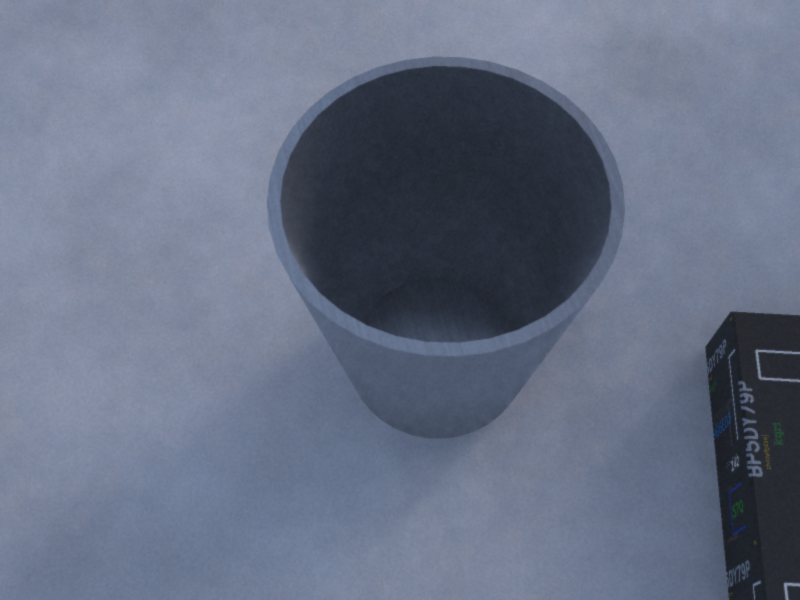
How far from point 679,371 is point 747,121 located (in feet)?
0.34

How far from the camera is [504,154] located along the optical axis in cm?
23.1

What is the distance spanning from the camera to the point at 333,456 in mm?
261

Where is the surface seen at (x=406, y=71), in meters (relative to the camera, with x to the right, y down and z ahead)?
(0.002, -0.056, 0.213)

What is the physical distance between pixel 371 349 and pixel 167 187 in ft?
0.49

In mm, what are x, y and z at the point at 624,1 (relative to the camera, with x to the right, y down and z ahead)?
(88, -117, 343)

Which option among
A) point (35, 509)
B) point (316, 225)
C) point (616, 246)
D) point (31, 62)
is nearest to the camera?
point (616, 246)

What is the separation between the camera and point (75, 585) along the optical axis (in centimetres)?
24.5

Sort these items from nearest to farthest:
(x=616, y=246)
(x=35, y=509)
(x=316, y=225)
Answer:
(x=616, y=246), (x=316, y=225), (x=35, y=509)

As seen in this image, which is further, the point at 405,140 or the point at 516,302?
the point at 516,302

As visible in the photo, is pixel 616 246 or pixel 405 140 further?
pixel 405 140

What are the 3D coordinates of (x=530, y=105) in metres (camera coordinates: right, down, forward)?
(0.032, -0.047, 0.214)

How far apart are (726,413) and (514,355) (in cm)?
9.6

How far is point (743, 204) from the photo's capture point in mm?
299

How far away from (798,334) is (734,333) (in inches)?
0.70

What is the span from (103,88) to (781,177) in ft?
0.81

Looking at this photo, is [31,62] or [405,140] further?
[31,62]

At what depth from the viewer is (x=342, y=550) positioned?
249mm

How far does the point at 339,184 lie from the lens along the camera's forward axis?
229 millimetres

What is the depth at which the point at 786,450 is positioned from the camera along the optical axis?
0.23 m

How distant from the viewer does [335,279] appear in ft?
0.80

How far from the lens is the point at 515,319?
271 mm

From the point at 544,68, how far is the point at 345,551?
190 millimetres
